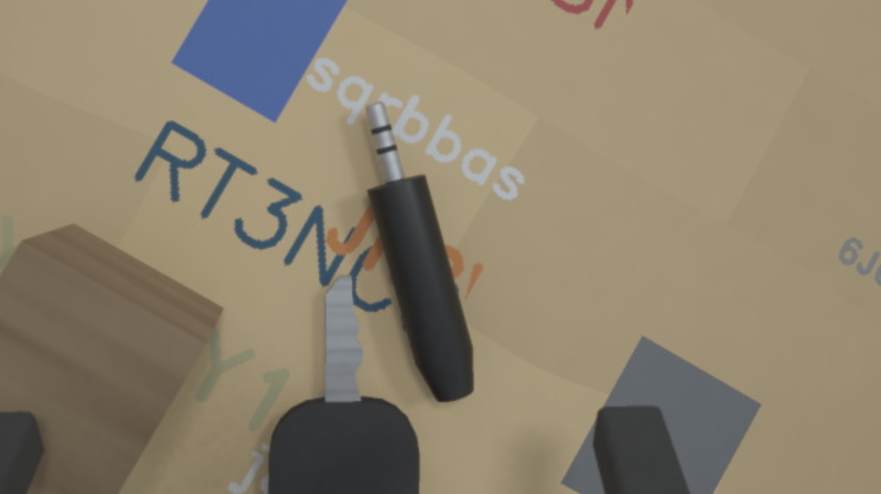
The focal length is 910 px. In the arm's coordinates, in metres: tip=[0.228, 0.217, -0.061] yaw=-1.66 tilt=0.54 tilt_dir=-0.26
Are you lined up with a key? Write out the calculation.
Key: at (343, 438)
Going straight down, the gripper lands at: (313, 362)
Error right in the image ≈ 0.005 m
Error up in the image ≈ -0.013 m
Image right, in the arm's axes = (cos(yaw), sin(yaw)) = (cos(-1.66), sin(-1.66)) = (-0.089, -0.996)
Image up, in the arm's axes = (-sin(yaw), cos(yaw)) = (0.996, -0.089)
Move = error right · image right + error up · image up = 0.005 · (-0.089, -0.996) + (-0.013) · (0.996, -0.089) = (-0.013, -0.004) m
New position = tip + move = (0.228, 0.217) + (-0.013, -0.004) = (0.215, 0.213) m
Length of the move = √((-0.013)² + (-0.004)²) = 0.014 m
Lined up (within 0.02 m)? 0.014 < 0.02, so yes
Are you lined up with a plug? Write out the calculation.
Plug: at (419, 270)
Going straight down, the gripper lands at: (313, 362)
Error right in the image ≈ 0.018 m
Error up in the image ≈ 0.017 m
Image right, in the arm's axes = (cos(yaw), sin(yaw)) = (cos(-1.66), sin(-1.66)) = (-0.089, -0.996)
Image up, in the arm's axes = (-sin(yaw), cos(yaw)) = (0.996, -0.089)
Move = error right · image right + error up · image up = 0.018 · (-0.089, -0.996) + 0.017 · (0.996, -0.089) = (0.015, -0.019) m
New position = tip + move = (0.228, 0.217) + (0.015, -0.019) = (0.243, 0.198) m
Length of the move = √(0.015² + (-0.019)²) = 0.024 m
Lined up (within 0.02 m)? 0.024 ≥ 0.02, so no
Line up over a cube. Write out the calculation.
Cube: at (74, 361)
Going straight down, the gripper lands at: (313, 362)
Error right in the image ≈ -0.033 m
Error up in the image ≈ 0.008 m
Image right, in the arm's axes = (cos(yaw), sin(yaw)) = (cos(-1.66), sin(-1.66)) = (-0.089, -0.996)
Image up, in the arm's axes = (-sin(yaw), cos(yaw)) = (0.996, -0.089)
Move = error right · image right + error up · image up = -0.033 · (-0.089, -0.996) + 0.008 · (0.996, -0.089) = (0.011, 0.032) m
New position = tip + move = (0.228, 0.217) + (0.011, 0.032) = (0.239, 0.249) m
Length of the move = √(0.011² + 0.032²) = 0.034 m
Lined up before moving (within 0.02 m)? 0.034 ≥ 0.02, so no
